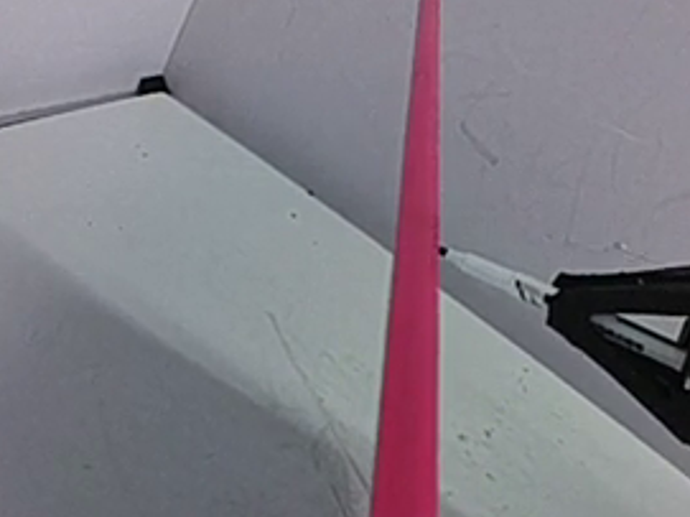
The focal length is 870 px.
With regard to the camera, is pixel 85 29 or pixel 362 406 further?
pixel 85 29

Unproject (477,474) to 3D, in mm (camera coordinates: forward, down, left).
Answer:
(531, 136, -84)

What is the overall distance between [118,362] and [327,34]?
379mm

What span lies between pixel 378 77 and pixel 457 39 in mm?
77

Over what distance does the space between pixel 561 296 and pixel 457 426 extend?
0.244m

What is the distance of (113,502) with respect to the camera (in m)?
0.392

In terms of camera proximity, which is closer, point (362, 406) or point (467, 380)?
point (362, 406)

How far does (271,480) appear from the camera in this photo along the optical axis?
0.451 m

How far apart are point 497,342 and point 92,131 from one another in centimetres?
36.5

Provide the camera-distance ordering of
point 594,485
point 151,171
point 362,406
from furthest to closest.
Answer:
point 151,171 > point 594,485 > point 362,406

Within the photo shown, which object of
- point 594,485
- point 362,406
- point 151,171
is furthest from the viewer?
point 151,171

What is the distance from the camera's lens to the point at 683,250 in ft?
2.110

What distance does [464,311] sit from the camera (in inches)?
27.50

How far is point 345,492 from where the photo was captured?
0.468 metres

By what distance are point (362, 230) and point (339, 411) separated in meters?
0.272

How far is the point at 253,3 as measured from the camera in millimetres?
760

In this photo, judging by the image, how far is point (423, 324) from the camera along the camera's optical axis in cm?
11.1

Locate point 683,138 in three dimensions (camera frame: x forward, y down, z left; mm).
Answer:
(622, -96, -255)

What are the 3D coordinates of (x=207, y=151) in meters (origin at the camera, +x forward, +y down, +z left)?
(0.727, -0.091, 0.116)

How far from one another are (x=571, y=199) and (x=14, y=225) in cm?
41.8

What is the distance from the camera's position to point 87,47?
70.7 cm

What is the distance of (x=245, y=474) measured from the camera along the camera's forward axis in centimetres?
44.6
